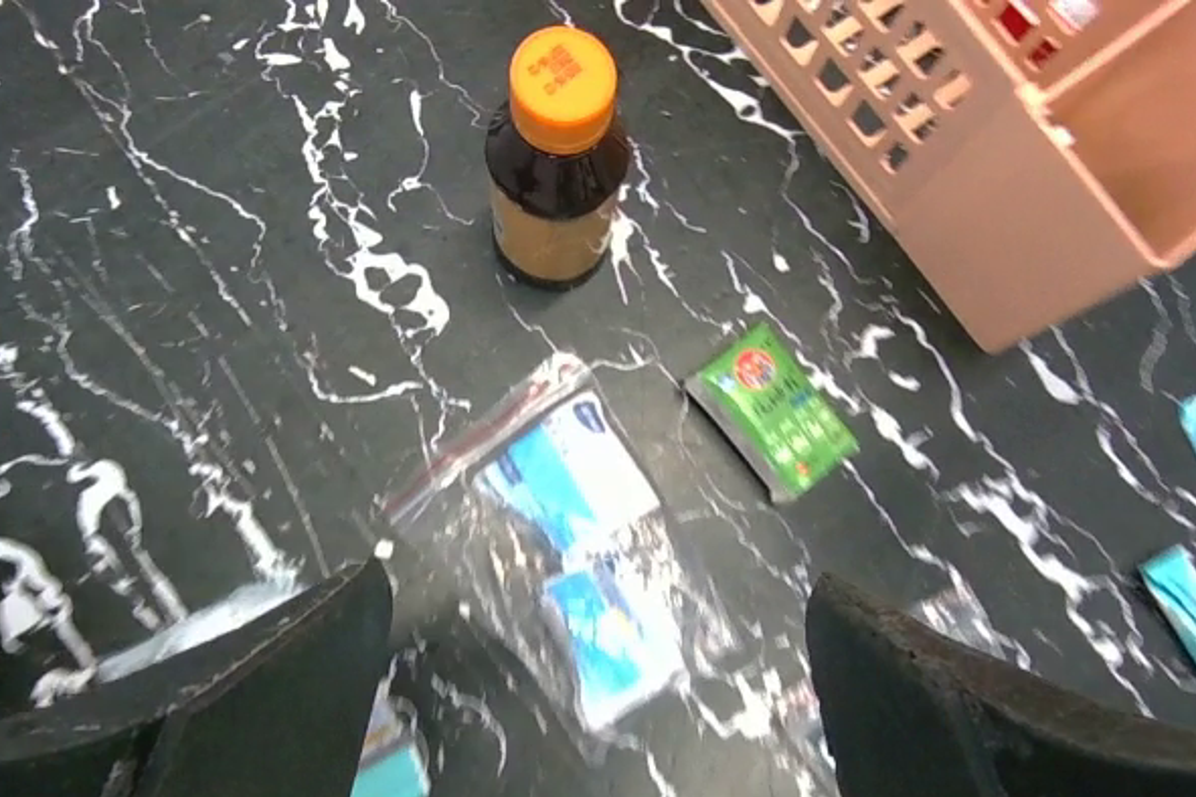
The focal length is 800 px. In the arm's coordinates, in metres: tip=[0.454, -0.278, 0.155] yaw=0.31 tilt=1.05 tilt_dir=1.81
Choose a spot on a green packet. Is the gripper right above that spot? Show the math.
Green packet: at (753, 389)
Where the gripper would land: (553, 609)
Offset right in the picture ≈ 0.069 m
Offset up in the picture ≈ 0.079 m
Picture right, in the arm's axes = (cos(yaw), sin(yaw)) = (cos(0.31), sin(0.31)) = (0.952, 0.305)
Picture up, in the arm's axes = (-sin(yaw), cos(yaw)) = (-0.305, 0.952)
Move = offset right × picture right + offset up × picture up = 0.069 × (0.952, 0.305) + 0.079 × (-0.305, 0.952) = (0.042, 0.096) m
Target = tip + move = (0.454, -0.278) + (0.042, 0.096) = (0.496, -0.182) m
Length of the move = √(0.042² + 0.096²) = 0.105 m
Lined up (within 0.02 m)? 0.105 ≥ 0.02, so no
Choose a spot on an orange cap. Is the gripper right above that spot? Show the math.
Orange cap: at (561, 69)
Where the gripper would land: (553, 609)
Offset right in the picture ≈ -0.005 m
Offset up in the picture ≈ 0.140 m
Picture right, in the arm's axes = (cos(yaw), sin(yaw)) = (cos(0.31), sin(0.31)) = (0.952, 0.305)
Picture up, in the arm's axes = (-sin(yaw), cos(yaw)) = (-0.305, 0.952)
Move = offset right × picture right + offset up × picture up = -0.005 × (0.952, 0.305) + 0.140 × (-0.305, 0.952) = (-0.047, 0.132) m
Target = tip + move = (0.454, -0.278) + (-0.047, 0.132) = (0.407, -0.146) m
Length of the move = √((-0.047)² + 0.132²) = 0.140 m
Lined up (within 0.02 m)? 0.140 ≥ 0.02, so no
